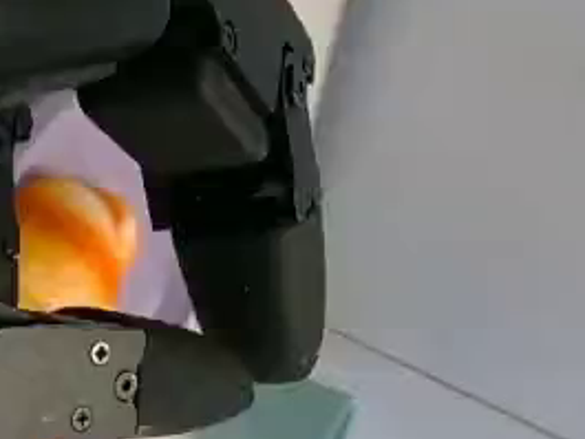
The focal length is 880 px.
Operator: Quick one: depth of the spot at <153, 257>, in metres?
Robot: It's about 0.399 metres away.
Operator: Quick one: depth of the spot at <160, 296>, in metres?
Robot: It's about 0.409 metres away.
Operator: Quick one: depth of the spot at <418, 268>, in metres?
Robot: It's about 0.588 metres away.
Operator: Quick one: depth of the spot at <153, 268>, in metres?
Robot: It's about 0.401 metres away.
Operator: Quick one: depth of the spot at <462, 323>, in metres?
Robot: It's about 0.583 metres away.
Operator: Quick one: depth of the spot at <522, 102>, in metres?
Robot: It's about 0.526 metres away.
